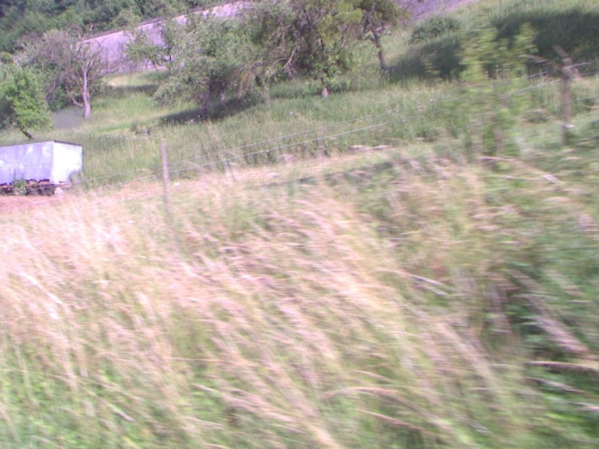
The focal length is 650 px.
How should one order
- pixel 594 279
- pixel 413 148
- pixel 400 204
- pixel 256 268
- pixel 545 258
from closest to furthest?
pixel 594 279 < pixel 545 258 < pixel 256 268 < pixel 400 204 < pixel 413 148

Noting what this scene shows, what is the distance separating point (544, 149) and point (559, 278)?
7.64 feet

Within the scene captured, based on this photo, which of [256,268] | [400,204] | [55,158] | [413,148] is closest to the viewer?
[256,268]

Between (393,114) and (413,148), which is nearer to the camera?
(413,148)

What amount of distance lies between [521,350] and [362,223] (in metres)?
1.75

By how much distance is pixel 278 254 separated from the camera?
5013mm

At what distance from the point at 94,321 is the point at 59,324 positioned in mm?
404

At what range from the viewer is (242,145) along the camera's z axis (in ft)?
97.6

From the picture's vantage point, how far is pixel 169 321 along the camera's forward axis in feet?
12.9

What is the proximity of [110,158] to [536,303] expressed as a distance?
107 feet

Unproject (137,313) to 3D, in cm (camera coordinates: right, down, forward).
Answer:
(-111, 58, 431)

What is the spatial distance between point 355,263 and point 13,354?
8.78 ft

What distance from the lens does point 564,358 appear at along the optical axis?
3578 mm

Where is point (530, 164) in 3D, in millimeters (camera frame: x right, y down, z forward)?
(1938, -482, 5828)

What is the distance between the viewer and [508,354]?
3687mm

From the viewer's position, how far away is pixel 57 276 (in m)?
5.77

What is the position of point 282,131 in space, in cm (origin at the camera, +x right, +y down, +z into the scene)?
(-83, -387, 2836)

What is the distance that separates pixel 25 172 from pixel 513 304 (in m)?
30.7

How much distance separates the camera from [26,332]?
476 centimetres

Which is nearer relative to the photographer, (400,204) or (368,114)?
(400,204)

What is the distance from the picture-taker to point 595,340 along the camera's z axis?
10.5 feet

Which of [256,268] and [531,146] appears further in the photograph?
[531,146]

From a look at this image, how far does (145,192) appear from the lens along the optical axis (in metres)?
25.8
